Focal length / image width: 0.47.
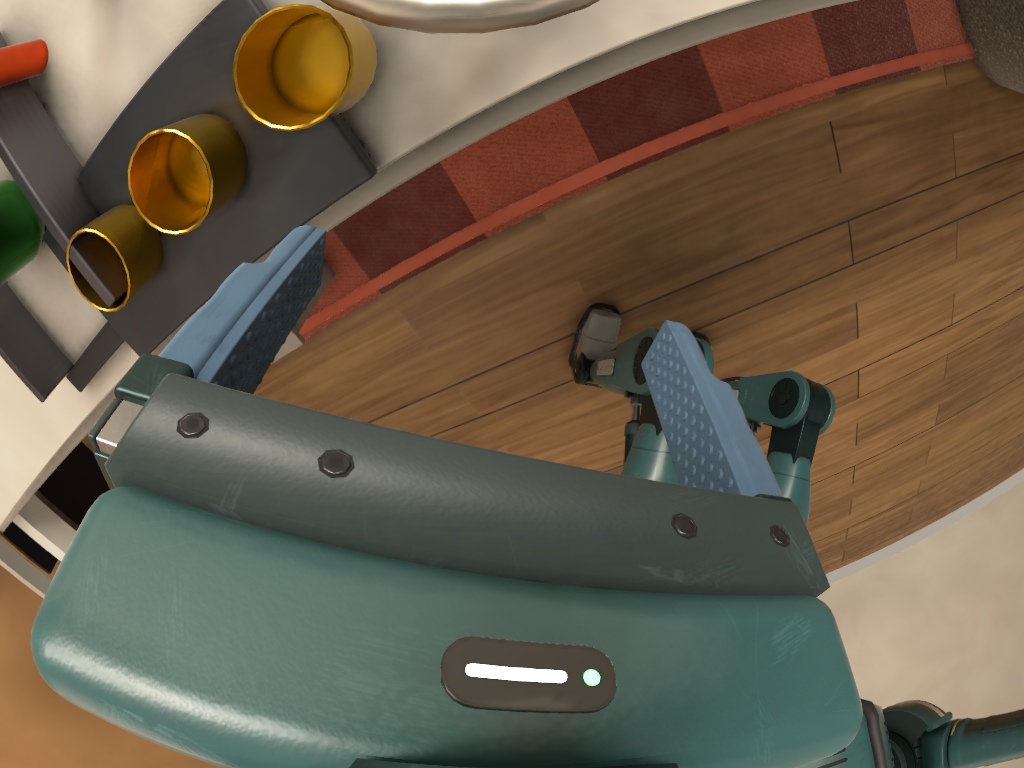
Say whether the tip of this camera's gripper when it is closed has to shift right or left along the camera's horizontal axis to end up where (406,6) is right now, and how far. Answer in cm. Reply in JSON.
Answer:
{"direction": "left", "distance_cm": 2.7}

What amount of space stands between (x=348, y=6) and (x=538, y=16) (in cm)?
6.1

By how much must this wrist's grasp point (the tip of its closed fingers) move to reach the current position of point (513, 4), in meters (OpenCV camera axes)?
(0.006, -0.089, -0.033)

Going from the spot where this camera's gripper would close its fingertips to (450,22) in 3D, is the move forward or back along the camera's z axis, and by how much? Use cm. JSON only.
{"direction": "back", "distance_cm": 2.9}

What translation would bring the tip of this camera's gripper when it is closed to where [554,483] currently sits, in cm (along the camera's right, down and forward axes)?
(1.1, 4.1, -8.3)

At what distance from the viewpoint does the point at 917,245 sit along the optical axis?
0.96 m

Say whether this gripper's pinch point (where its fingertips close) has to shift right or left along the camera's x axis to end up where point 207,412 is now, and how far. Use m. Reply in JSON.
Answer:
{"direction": "left", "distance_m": 0.036}

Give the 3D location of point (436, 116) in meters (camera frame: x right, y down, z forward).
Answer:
(-0.035, -0.124, 0.200)

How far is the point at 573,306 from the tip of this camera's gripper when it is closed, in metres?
0.99

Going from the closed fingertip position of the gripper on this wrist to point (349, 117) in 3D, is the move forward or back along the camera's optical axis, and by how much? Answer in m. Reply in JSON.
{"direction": "forward", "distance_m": 0.048}

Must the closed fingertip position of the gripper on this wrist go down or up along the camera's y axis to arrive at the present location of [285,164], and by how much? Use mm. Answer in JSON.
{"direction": "up", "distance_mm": 78}

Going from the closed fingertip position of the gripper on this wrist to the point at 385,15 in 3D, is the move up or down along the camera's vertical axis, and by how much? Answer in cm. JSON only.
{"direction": "up", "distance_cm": 8.9}

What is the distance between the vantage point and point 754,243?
1.00 metres

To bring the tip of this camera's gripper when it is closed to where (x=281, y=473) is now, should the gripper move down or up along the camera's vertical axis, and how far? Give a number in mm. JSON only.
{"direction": "down", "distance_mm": 38}

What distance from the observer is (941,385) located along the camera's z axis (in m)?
1.27

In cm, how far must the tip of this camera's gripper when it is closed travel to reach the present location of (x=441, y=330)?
103.1

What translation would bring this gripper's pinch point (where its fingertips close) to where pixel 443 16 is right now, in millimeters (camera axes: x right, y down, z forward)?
(-16, -87, -31)

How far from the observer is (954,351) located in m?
1.18
